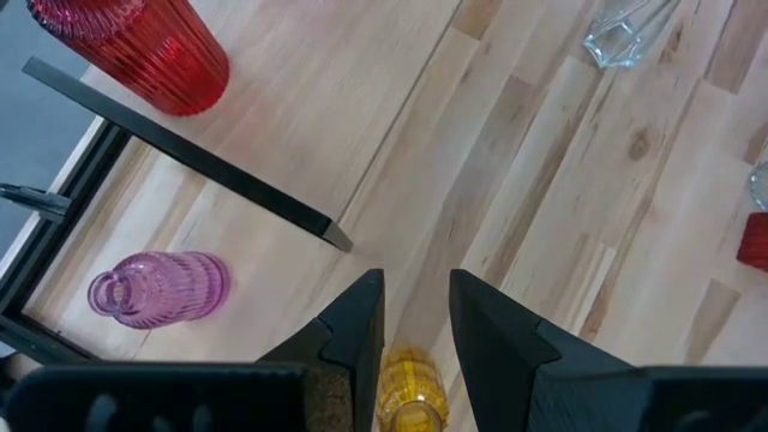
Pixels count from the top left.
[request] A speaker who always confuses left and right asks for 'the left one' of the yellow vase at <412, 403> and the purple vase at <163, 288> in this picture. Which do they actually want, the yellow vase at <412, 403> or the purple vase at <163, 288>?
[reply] the yellow vase
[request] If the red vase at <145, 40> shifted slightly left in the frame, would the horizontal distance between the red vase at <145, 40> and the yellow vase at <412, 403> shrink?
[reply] no
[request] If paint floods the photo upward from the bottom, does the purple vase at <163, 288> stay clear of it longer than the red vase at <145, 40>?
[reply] no
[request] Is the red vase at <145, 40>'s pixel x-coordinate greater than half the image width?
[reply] no
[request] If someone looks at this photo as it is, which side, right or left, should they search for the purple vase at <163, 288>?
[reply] left
